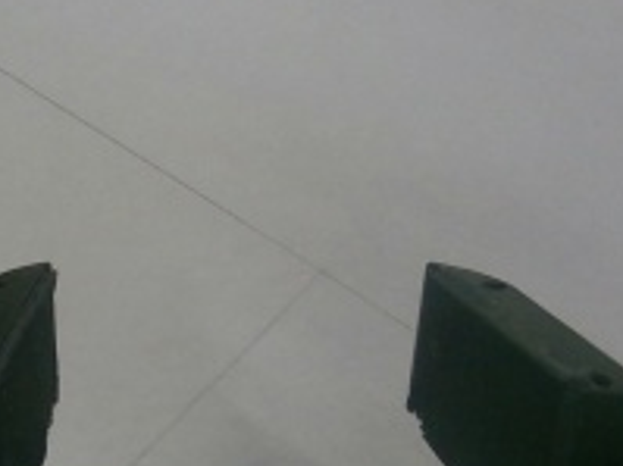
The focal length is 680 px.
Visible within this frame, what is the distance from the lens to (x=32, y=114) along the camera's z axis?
0.22 meters

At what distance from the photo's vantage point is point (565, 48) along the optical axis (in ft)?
0.76

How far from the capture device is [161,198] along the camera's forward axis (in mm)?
194

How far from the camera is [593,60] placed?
8.89 inches

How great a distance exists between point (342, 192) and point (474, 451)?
0.369ft

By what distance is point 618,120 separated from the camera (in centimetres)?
21.1

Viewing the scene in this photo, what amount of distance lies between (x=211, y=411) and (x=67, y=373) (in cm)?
3.8

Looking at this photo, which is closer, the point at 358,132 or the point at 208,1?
the point at 358,132

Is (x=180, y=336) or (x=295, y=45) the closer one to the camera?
(x=180, y=336)

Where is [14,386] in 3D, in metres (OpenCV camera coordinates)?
(-0.033, 0.017, 0.071)

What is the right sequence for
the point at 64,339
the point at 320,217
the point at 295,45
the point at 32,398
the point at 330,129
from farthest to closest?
1. the point at 295,45
2. the point at 330,129
3. the point at 320,217
4. the point at 64,339
5. the point at 32,398

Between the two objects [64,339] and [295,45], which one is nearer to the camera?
[64,339]

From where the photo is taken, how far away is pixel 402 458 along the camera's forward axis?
15.0 centimetres

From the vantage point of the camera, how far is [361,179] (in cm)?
19.8

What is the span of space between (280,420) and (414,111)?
0.346ft

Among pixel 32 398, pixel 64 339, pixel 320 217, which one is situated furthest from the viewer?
pixel 320 217

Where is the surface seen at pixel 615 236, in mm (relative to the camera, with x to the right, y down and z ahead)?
(73, 1, 186)

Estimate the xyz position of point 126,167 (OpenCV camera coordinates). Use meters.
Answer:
(-0.056, -0.020, 0.202)

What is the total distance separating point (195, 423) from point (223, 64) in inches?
4.95

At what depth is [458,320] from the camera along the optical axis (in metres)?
0.09

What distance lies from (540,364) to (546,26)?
18.2cm

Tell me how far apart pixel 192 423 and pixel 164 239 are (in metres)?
0.06

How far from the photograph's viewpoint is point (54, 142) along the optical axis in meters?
0.21
